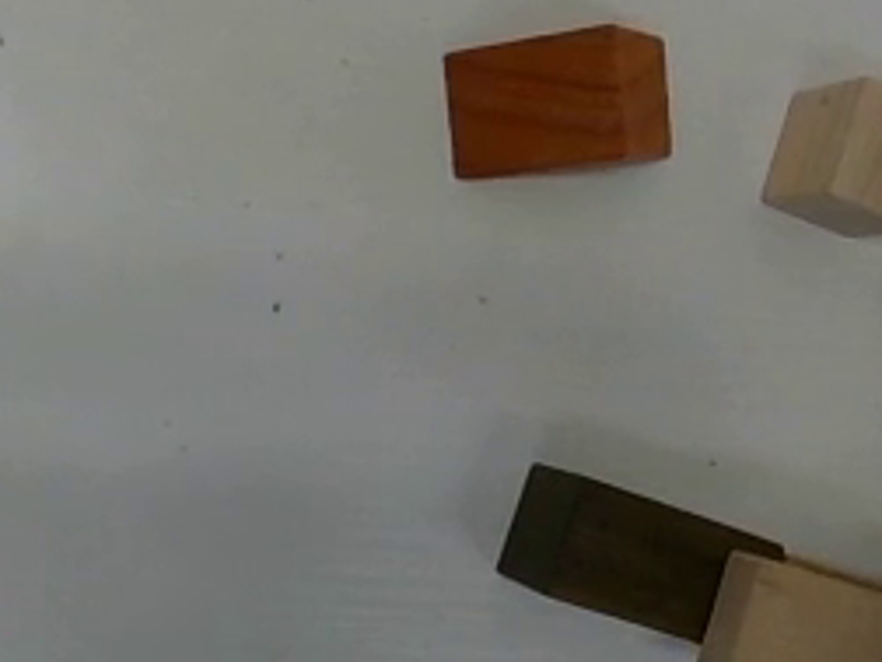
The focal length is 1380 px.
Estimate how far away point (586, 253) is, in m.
0.34
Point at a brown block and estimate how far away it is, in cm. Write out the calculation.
Pixel: (554, 103)
Opposite edges: (451, 111), (667, 89)
Size in the image = √((667 - 451)² + (111 - 89)²) = 217 px
Real size ≈ 5.3 cm
Distance from the camera = focal length · real size / size in the image = 1380 · 5.3 / 217 = 33.7 cm
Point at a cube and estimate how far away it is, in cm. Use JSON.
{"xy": [866, 148], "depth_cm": 32.8}
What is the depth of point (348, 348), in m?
0.33
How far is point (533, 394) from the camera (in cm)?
34.4
